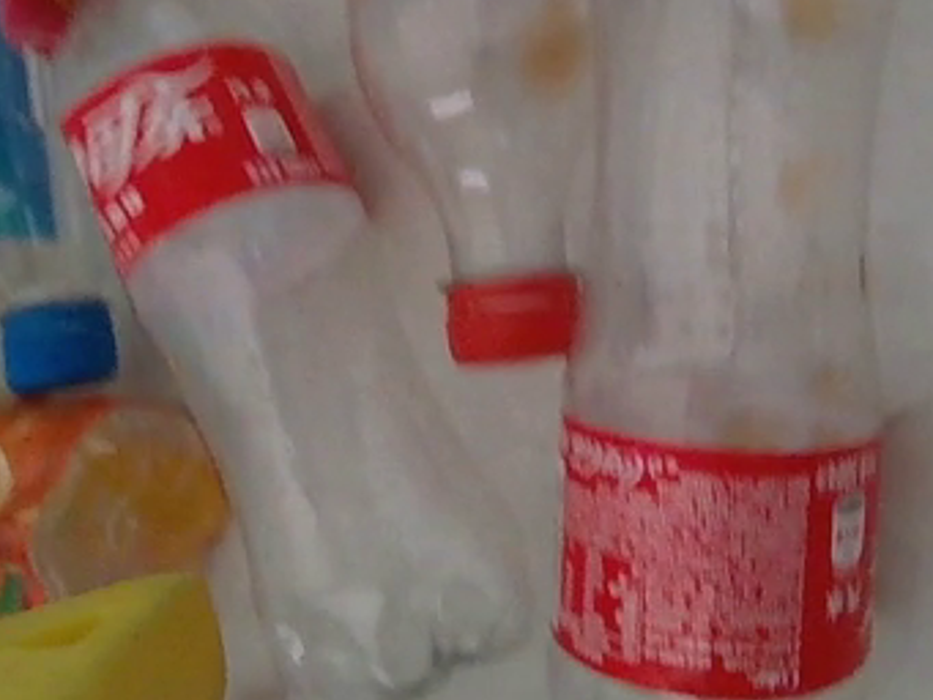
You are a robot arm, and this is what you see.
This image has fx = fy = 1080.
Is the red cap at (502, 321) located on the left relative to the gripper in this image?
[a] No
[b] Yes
[b]
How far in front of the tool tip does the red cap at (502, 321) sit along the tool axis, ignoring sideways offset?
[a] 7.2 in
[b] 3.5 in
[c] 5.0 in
[c]
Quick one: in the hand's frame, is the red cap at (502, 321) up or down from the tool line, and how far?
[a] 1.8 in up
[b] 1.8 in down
[b]
